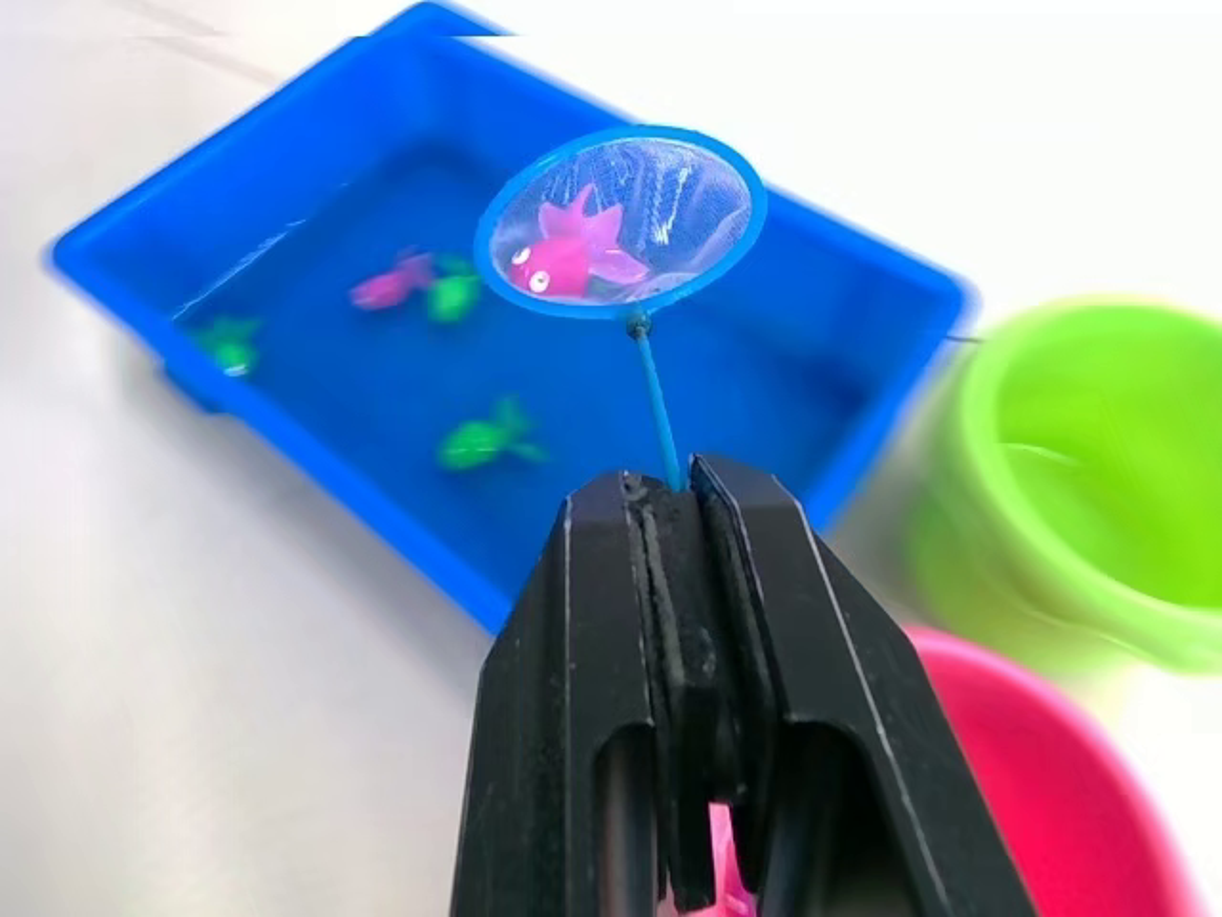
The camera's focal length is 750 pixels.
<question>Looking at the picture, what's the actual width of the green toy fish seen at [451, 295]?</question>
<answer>roughly 2.1 centimeters</answer>
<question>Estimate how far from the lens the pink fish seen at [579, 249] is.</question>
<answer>roughly 19.5 centimeters</answer>
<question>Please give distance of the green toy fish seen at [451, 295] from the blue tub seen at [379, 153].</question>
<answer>roughly 9.7 centimeters</answer>
